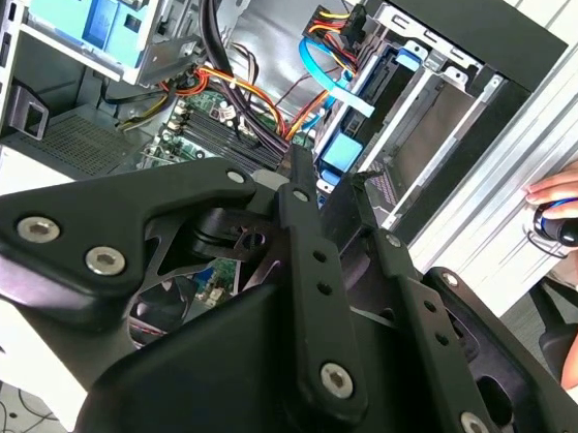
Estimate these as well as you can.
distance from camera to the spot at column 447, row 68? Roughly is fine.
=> approximately 0.29 meters
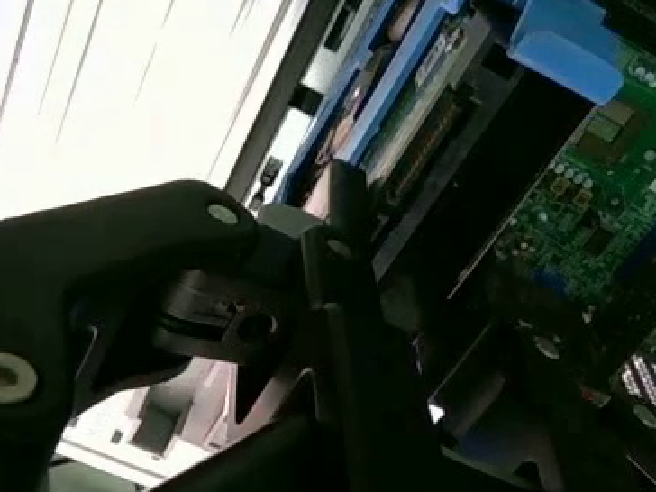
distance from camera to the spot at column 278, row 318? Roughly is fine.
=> approximately 0.11 meters
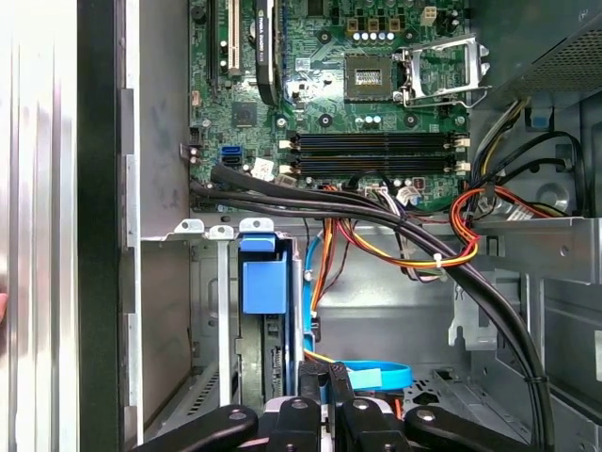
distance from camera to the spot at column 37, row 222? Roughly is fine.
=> approximately 0.35 meters
